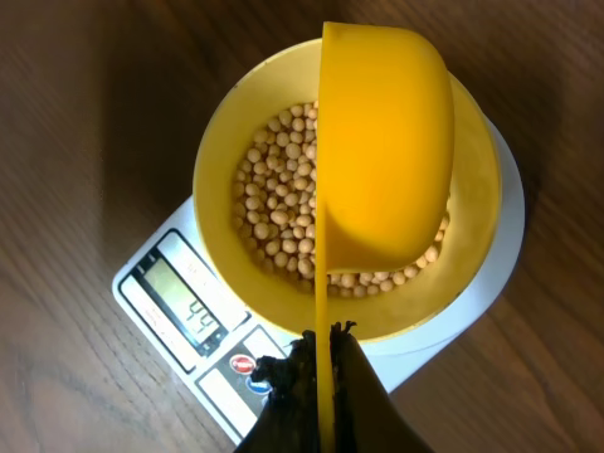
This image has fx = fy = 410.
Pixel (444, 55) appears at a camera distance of 0.230 m.
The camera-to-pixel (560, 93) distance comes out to 0.220 m.
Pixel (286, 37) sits 0.240 m from the camera.
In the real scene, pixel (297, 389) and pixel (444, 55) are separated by 0.217 m, point to point.
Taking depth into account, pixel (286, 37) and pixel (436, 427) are 0.243 m apart.
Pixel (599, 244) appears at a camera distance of 0.218 m.
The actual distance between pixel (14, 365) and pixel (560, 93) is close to 0.376 m.
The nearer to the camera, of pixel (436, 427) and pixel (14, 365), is pixel (436, 427).
